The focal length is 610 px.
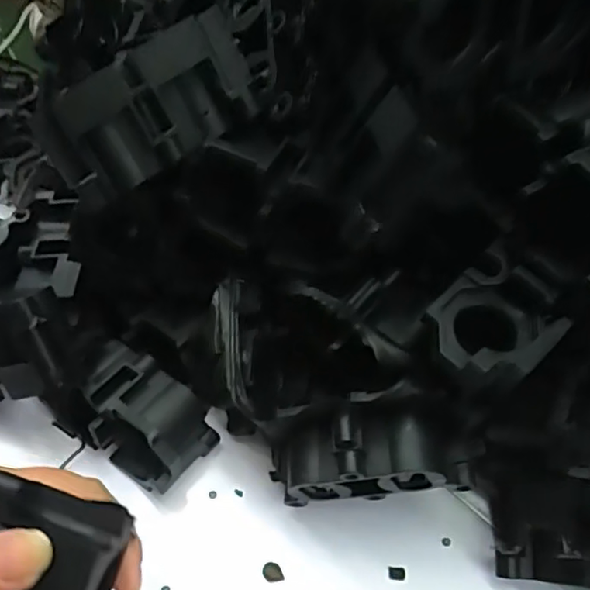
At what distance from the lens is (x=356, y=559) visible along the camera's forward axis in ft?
1.006

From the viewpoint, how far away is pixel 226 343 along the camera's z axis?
0.318 meters

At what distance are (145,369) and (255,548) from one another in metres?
0.114

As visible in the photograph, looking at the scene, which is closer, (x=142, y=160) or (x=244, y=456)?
(x=142, y=160)

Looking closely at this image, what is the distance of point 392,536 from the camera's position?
0.316m

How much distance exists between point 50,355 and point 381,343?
0.550 ft

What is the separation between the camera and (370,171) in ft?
0.860

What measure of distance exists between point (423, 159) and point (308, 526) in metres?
0.193

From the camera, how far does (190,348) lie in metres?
0.352

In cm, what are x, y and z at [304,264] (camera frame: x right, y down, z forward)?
(0.4, -1.3, 32.0)

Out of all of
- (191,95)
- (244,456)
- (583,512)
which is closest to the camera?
(583,512)

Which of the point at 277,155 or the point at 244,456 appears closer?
the point at 277,155

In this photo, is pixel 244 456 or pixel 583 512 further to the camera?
pixel 244 456

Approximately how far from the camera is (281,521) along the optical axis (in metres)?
0.318

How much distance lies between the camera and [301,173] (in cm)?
30.2

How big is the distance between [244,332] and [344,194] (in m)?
0.093

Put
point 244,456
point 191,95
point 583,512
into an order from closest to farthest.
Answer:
point 583,512 < point 191,95 < point 244,456

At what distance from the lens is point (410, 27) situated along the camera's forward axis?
0.261m

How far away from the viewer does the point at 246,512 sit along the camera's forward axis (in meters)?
0.322

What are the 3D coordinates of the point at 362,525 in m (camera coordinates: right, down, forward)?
(0.037, 0.127, 0.320)

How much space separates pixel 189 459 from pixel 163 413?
0.037 m

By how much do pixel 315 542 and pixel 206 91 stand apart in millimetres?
233

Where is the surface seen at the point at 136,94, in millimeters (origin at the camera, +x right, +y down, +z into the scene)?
(-74, -89, 297)
